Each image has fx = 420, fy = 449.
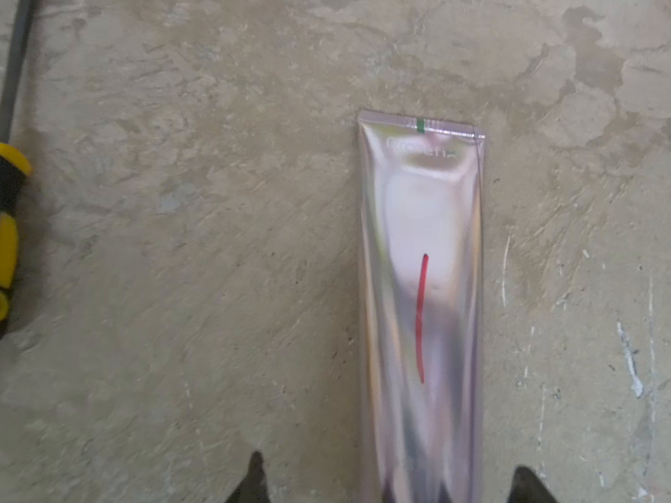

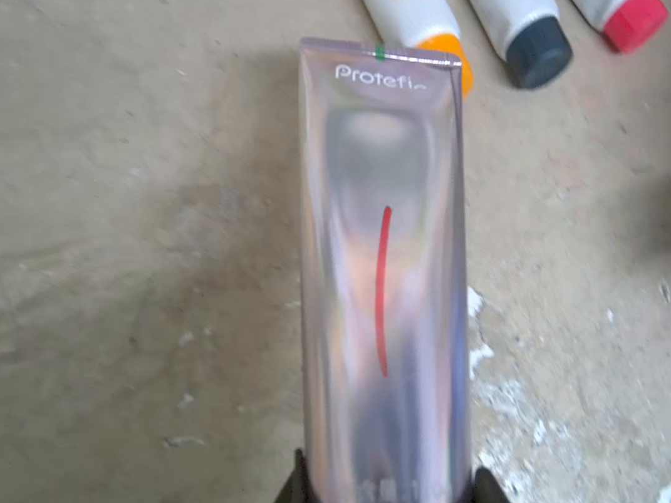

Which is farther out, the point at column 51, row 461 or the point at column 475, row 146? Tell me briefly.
I'd go with the point at column 475, row 146.
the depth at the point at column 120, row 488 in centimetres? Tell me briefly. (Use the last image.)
The camera is 14.8cm from the point at column 120, row 488.
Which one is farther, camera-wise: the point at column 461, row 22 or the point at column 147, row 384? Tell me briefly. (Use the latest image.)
The point at column 461, row 22 lies farther out.
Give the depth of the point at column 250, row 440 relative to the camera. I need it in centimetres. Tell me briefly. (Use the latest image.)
15.5cm from the camera.
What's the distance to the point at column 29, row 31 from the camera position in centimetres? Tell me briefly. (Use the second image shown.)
Approximately 18.4cm.
